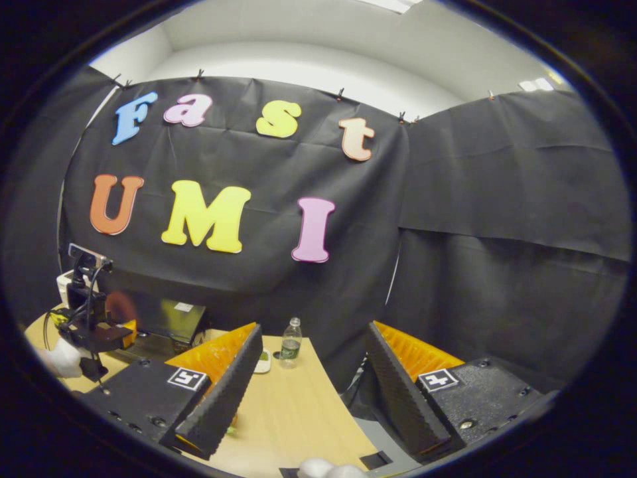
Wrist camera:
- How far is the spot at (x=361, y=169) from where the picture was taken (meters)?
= 0.854
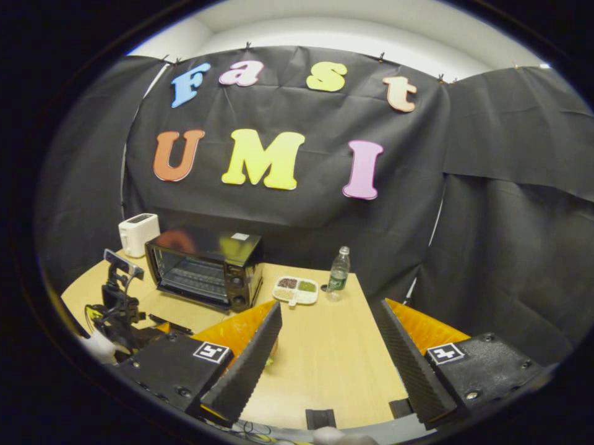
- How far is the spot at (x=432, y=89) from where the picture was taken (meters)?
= 0.612
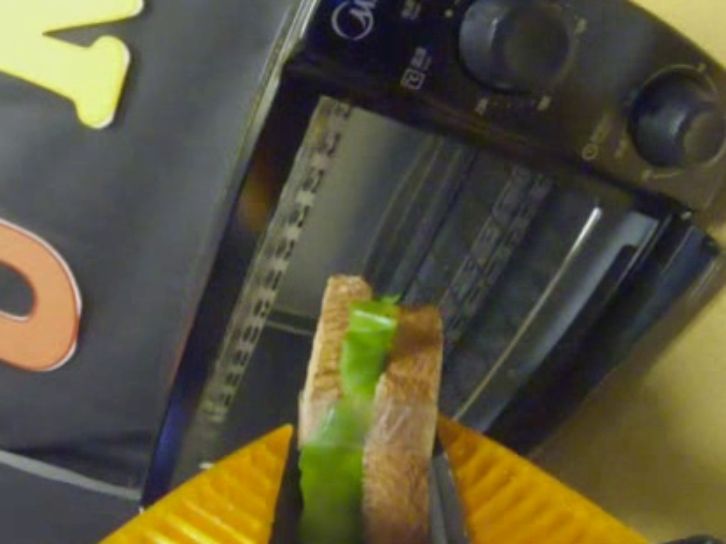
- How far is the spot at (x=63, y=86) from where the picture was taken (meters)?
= 0.545
